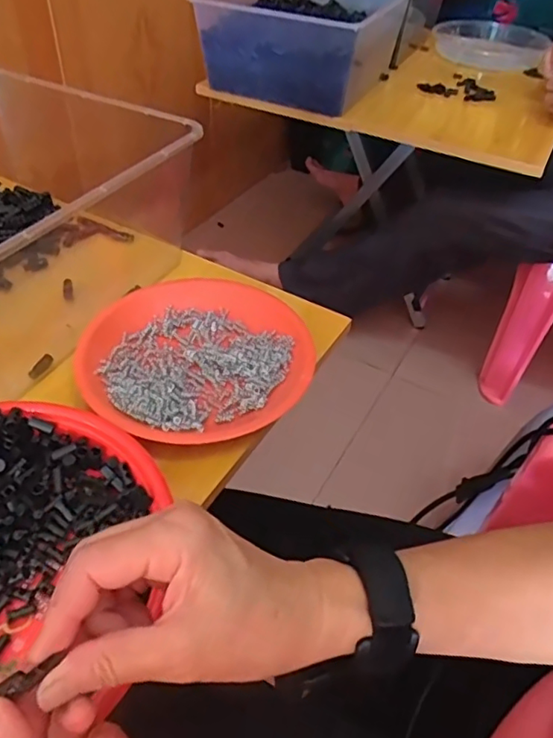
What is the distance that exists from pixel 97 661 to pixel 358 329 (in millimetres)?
1137

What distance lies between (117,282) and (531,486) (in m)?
0.44

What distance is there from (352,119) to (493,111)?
0.31 m

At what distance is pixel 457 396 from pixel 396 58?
2.281 feet

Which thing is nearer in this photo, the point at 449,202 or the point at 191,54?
the point at 449,202

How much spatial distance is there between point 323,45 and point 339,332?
51.5 centimetres

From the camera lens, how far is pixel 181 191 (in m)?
1.53

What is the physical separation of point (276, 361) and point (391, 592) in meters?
0.25

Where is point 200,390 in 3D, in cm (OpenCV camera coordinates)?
(-6.4, 1.8, 47.4)

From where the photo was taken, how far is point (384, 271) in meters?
1.17

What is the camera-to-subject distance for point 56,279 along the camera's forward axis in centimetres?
57.3

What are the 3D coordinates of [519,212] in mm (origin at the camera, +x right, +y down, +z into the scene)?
(400, -259, 939)

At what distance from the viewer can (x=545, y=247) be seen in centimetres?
96.7

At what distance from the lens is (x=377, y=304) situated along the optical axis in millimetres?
1304

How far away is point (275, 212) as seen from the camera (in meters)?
1.71

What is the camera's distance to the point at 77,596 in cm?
24.0

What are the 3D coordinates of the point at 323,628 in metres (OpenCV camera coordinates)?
(0.021, 0.117, 0.261)

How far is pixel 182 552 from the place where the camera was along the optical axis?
0.24 m

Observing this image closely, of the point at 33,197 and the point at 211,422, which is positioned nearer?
the point at 211,422

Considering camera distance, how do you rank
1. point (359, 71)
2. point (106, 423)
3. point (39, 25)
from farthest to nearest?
point (359, 71), point (39, 25), point (106, 423)

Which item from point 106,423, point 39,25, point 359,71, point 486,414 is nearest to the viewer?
point 106,423

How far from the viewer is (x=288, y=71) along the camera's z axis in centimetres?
88.7

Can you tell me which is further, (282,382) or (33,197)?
(33,197)
